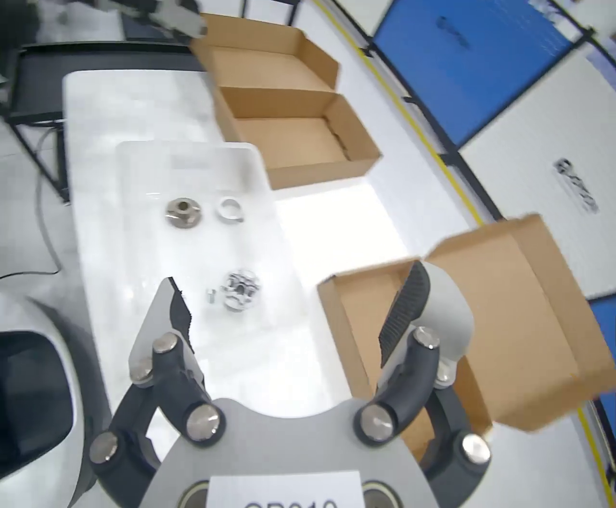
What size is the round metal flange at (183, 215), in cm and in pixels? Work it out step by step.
Physical size ≈ 4.9 cm
Endpoints: (183, 197), (183, 228)
Size in pixels = 228 − 197 = 31 px
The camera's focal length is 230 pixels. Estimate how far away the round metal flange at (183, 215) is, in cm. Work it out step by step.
Depth = focal length × physical size ÷ size in pixels = 230 × 4.9 ÷ 31 = 36.4 cm
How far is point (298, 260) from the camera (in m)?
0.42
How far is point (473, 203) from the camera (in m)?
1.88
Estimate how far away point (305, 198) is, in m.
0.48
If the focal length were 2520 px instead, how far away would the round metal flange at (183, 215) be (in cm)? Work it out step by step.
Depth = focal length × physical size ÷ size in pixels = 2520 × 4.9 ÷ 31 = 398.3 cm
